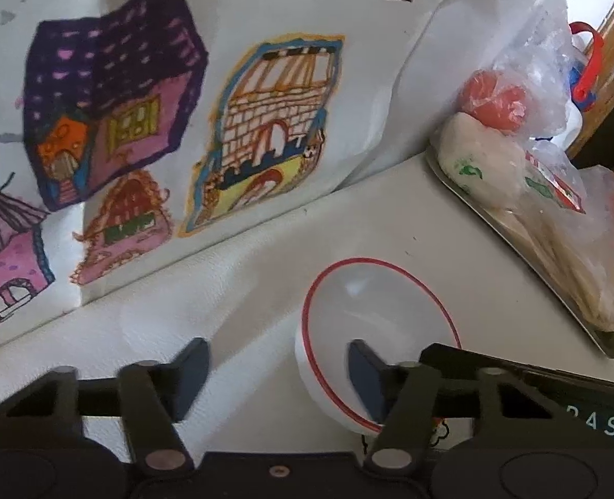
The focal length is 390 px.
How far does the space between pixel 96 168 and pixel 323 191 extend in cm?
17.3

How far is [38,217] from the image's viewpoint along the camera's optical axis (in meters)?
0.102

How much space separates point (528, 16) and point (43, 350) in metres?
0.486

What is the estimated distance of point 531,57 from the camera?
1.030 feet

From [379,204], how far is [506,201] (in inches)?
5.23

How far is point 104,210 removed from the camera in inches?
4.90

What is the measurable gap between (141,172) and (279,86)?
0.218 feet

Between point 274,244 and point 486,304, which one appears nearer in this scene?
point 274,244

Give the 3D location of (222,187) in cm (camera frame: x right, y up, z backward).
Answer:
(-3.8, 2.8, -16.9)

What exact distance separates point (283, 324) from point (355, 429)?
7.0 centimetres

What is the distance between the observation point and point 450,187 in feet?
1.136

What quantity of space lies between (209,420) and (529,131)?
0.378m

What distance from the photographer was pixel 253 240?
0.219 m

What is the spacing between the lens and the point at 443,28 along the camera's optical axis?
0.215 metres

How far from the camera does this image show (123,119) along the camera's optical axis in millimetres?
102

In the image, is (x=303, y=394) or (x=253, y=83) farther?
(x=303, y=394)

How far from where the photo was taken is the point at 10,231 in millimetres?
96

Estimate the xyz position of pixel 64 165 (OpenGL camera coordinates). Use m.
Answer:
(-0.071, 0.025, -0.095)

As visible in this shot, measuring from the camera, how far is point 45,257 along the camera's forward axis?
11.7cm

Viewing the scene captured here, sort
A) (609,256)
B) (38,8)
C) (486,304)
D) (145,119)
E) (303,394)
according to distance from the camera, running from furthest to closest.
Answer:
(609,256), (486,304), (303,394), (145,119), (38,8)

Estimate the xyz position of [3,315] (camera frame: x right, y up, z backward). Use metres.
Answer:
(-0.123, -0.027, -0.120)

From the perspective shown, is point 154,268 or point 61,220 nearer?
point 61,220

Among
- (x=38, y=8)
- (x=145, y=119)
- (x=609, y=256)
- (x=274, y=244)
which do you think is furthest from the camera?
(x=609, y=256)
